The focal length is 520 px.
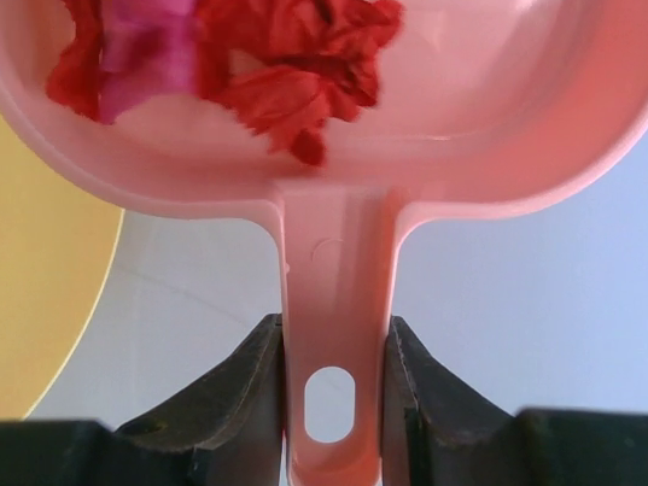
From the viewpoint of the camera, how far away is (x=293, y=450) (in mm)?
123

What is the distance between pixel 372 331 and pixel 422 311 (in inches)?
3.67

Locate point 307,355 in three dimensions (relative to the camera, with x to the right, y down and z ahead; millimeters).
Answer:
(-4, 26, 117)

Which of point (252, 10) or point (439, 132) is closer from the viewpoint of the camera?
point (252, 10)

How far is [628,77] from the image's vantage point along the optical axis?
0.106m

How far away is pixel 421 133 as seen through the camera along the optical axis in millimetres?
125

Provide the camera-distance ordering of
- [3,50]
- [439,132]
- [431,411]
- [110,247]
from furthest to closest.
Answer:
[110,247] → [439,132] → [3,50] → [431,411]

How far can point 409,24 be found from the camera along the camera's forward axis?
113 mm

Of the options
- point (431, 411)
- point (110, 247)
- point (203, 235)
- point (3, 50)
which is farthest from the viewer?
point (203, 235)

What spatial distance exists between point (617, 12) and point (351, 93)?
0.059 metres

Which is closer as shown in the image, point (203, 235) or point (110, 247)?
point (110, 247)

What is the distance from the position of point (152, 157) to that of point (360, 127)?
0.156 feet

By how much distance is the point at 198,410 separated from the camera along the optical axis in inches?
3.02

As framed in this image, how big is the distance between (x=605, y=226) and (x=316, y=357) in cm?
14.2

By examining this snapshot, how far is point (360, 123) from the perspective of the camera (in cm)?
12.1

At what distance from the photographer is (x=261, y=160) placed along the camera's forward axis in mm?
117

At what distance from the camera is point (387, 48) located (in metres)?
0.113

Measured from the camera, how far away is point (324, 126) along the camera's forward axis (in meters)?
0.118

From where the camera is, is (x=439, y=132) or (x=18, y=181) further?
(x=18, y=181)

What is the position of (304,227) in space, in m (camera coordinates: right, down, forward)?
(-0.004, -0.003, 0.108)

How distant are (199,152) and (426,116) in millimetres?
53

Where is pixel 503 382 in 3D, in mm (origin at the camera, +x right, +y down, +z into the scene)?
(72, 56, 204)
